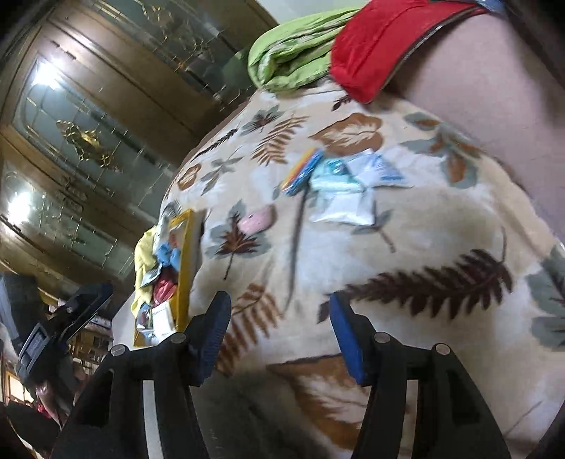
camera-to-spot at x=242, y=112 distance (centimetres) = 67.5
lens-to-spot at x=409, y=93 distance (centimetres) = 23.7
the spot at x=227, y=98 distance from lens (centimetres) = 97.9
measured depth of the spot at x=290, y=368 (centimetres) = 21.2
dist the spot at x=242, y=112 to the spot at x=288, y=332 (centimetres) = 72.6
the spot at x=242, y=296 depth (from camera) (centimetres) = 29.5
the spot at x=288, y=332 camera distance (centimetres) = 23.5
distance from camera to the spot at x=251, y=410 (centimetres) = 19.5
